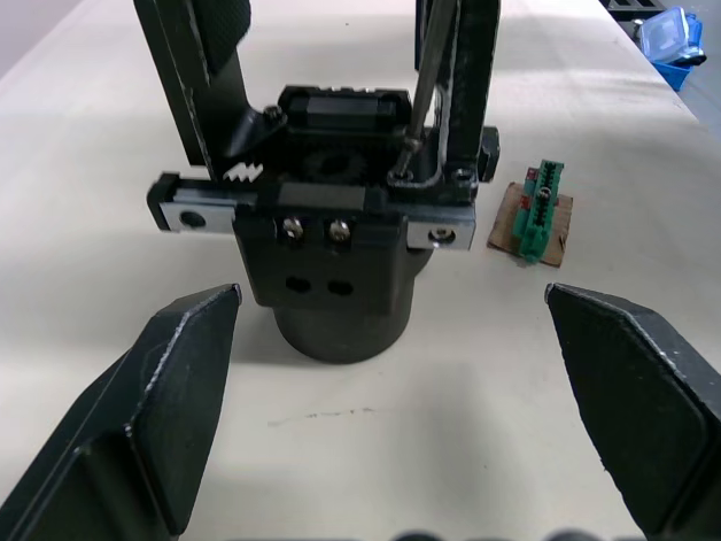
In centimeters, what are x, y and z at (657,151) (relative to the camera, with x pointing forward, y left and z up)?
(21.4, -14.2, 5.7)

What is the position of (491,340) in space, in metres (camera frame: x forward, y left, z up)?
(0.148, -0.043, -0.023)

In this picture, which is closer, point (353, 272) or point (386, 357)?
point (353, 272)

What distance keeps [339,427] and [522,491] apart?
5.2 centimetres

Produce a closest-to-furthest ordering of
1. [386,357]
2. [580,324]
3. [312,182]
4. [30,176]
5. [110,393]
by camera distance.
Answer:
1. [110,393]
2. [580,324]
3. [312,182]
4. [386,357]
5. [30,176]

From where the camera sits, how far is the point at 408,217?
9.9 cm

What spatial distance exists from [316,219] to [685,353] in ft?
0.219

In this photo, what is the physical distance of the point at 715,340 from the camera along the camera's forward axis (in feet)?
0.483

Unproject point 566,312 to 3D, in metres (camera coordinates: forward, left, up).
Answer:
(0.092, -0.042, -0.009)

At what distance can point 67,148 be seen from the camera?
0.220 m

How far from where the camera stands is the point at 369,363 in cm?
14.3

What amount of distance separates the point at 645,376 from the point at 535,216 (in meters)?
0.108

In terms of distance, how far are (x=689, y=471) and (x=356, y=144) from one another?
95 mm

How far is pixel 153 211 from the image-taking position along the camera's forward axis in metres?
0.106

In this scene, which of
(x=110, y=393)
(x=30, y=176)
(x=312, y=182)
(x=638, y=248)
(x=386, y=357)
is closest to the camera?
(x=110, y=393)

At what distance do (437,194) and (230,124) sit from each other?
2.05 inches

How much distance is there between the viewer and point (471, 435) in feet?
0.419

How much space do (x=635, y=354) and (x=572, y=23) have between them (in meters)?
0.319

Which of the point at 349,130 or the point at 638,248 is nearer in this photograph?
the point at 349,130

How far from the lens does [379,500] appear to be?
11.7cm

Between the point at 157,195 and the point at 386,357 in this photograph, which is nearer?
the point at 157,195

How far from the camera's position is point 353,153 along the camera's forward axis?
116 mm

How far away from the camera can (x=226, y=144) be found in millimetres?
107
